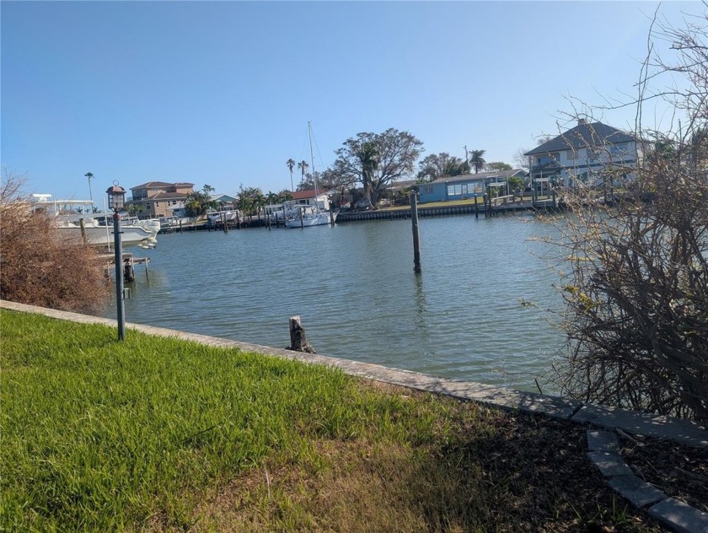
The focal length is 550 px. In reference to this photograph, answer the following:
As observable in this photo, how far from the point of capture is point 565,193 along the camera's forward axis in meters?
5.19

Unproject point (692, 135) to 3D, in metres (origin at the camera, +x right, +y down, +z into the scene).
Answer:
(2.52, -0.98, 4.07)

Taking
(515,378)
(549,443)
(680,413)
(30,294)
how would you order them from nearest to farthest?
(549,443)
(680,413)
(515,378)
(30,294)

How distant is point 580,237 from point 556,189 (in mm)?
708

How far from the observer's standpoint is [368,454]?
380 cm

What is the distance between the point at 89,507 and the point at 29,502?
40 centimetres

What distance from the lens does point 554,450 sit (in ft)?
12.0

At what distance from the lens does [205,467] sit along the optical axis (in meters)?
3.59

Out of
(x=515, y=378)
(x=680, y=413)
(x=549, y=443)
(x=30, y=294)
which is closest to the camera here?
(x=549, y=443)

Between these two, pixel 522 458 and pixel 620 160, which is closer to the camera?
pixel 522 458

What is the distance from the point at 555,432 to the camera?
12.9 ft

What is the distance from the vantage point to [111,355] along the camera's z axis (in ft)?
21.4

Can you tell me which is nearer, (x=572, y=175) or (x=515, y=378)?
(x=572, y=175)

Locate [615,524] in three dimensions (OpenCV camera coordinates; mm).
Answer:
(1340, 1322, 2797)

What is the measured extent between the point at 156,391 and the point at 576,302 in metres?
3.93

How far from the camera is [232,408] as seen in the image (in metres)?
4.50

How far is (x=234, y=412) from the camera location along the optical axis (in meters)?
4.39

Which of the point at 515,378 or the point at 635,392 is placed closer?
the point at 635,392

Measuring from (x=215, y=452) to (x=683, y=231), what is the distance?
12.1 ft

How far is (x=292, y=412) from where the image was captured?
446 cm

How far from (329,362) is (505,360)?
14.4 ft

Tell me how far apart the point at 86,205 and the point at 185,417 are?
3525cm

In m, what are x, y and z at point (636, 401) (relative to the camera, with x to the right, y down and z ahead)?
(2.44, 1.17, 4.71)
